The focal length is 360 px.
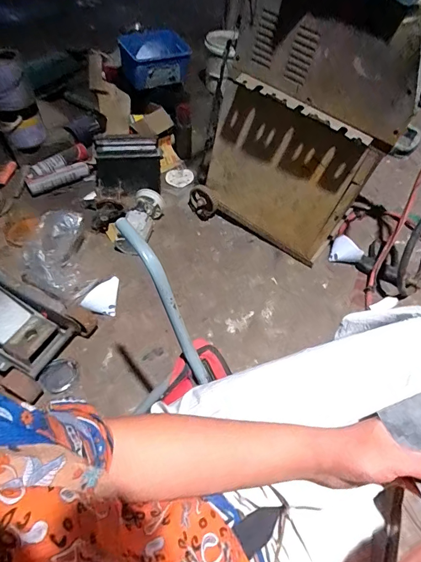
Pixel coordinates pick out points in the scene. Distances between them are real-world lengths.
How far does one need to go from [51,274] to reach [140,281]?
270mm

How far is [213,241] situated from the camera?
127.9 cm

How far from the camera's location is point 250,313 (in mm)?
1108

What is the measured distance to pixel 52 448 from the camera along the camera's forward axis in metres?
0.27

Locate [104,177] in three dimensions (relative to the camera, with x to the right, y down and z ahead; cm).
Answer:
(-41.4, -40.6, 138.3)

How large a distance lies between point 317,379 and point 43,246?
3.123 feet

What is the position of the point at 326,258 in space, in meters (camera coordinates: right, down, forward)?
(0.408, -0.082, 1.258)

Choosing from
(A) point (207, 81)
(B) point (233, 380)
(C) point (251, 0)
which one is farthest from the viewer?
(A) point (207, 81)

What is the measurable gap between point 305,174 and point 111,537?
97.9 centimetres

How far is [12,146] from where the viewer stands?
1.44 m

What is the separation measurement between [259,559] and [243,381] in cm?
17.2

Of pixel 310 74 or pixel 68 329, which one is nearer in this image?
pixel 310 74

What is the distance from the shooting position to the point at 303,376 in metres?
0.44

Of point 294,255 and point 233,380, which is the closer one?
point 233,380

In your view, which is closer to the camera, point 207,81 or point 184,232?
point 184,232

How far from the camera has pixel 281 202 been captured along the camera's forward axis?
1.17 m

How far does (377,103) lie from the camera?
78.3cm

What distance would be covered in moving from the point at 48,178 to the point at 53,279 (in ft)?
1.60

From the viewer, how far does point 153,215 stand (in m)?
1.28

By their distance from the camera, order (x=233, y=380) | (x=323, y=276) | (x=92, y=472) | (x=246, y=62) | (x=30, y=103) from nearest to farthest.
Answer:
1. (x=92, y=472)
2. (x=233, y=380)
3. (x=246, y=62)
4. (x=323, y=276)
5. (x=30, y=103)

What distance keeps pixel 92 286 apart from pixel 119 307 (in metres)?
0.10

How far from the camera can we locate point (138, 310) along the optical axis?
3.599 ft

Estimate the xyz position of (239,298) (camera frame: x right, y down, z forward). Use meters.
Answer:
(0.090, 0.053, 1.128)
